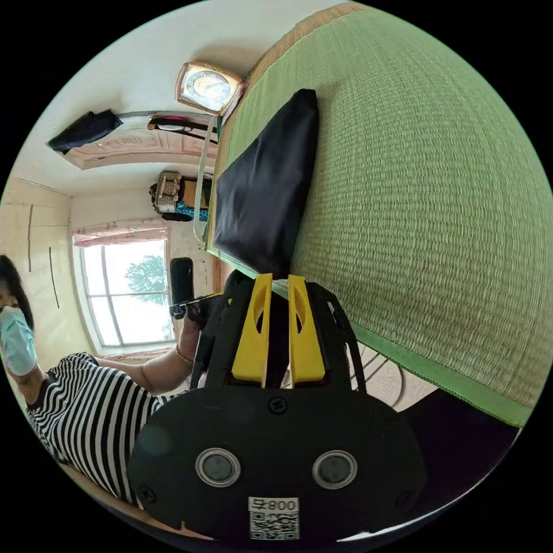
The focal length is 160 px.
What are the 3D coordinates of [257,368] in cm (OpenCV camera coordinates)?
(-0.9, 3.7, 6.2)

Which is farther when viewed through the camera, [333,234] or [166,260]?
[166,260]

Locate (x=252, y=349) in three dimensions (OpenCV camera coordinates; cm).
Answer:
(-1.2, 3.1, 6.9)

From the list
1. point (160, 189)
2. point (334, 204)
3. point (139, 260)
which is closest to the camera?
point (334, 204)

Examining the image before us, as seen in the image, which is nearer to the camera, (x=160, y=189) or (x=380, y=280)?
(x=380, y=280)

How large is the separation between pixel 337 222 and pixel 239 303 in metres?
0.140

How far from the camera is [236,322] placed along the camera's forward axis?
0.080 meters

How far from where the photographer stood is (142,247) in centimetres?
228.3

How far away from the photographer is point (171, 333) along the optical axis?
310.3cm

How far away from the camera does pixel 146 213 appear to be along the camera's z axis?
2.052 m

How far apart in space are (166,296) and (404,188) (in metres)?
3.663

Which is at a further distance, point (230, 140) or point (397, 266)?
point (230, 140)

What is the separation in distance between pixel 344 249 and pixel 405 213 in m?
0.071

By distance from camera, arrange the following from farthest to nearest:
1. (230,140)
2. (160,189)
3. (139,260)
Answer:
(139,260) > (160,189) > (230,140)

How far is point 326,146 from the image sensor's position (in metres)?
0.168

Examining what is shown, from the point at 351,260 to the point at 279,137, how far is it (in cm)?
24.4

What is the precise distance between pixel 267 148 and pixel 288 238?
18.7 centimetres

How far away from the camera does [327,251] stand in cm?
18.2

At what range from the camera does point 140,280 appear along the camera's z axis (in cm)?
244.7

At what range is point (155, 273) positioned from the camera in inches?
101.09

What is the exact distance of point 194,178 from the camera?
1.874m

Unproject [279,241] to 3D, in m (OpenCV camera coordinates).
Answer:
(0.000, -0.057, 0.234)

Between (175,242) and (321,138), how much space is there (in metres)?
3.011
